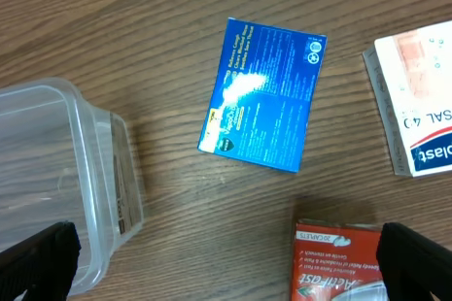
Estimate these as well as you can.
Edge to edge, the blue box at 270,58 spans 3.0 inches.
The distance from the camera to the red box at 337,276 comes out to 9.1 inches.
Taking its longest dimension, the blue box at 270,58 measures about 4.3 inches.
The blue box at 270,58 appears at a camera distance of 10.0 inches.
